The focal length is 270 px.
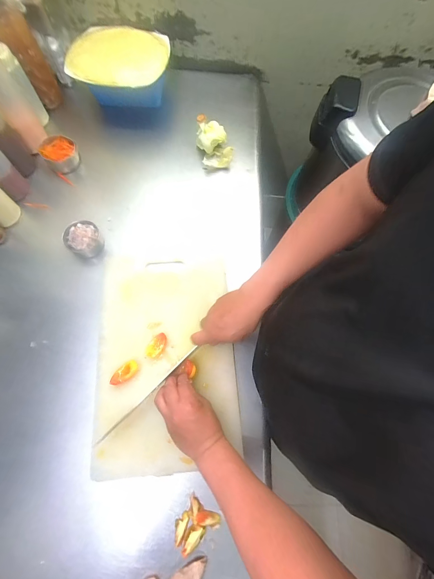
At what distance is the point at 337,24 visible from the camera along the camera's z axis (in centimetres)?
59.5

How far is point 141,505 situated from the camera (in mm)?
432

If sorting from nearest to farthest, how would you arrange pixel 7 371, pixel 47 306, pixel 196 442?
pixel 196 442 < pixel 7 371 < pixel 47 306

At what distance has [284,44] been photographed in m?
0.642

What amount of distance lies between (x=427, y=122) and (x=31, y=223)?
2.266ft

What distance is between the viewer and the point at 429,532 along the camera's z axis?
6.48 inches

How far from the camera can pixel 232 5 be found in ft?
1.912

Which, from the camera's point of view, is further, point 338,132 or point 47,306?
point 338,132

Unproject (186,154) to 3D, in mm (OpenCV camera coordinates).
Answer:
(-73, -318, 634)

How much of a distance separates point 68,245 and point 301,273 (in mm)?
464

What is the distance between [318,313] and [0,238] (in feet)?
2.126

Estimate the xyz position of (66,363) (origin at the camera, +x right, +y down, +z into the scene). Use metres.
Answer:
(-0.280, 0.137, 0.500)

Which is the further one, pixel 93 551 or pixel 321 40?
pixel 321 40

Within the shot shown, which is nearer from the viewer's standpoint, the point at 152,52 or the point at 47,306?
the point at 47,306

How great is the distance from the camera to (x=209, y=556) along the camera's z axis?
0.414m

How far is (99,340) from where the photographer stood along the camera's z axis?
1.647ft

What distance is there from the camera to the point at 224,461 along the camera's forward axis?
0.370 m

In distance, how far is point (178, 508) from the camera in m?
0.434

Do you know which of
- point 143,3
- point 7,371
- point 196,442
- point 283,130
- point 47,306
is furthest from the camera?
point 283,130

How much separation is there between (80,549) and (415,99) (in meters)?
1.137

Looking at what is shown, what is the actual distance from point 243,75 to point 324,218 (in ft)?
2.026

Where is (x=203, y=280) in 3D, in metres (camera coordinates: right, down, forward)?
(-0.027, -0.018, 0.561)

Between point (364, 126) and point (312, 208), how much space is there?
415 millimetres
